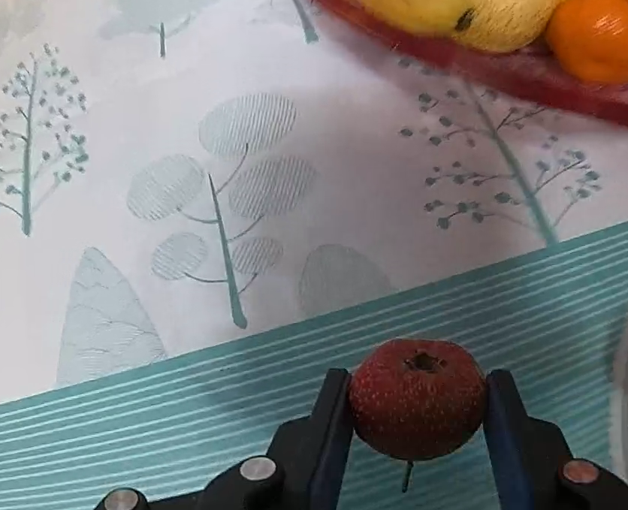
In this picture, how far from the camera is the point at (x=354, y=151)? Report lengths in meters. 0.192 m.
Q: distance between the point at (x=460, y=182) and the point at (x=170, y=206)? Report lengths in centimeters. 12.3 cm.
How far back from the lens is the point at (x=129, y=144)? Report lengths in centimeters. 20.4 cm.
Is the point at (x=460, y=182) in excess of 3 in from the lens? Yes.
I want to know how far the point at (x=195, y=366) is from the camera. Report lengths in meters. 0.169 m.
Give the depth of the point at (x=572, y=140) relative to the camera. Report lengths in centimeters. 18.7 cm.
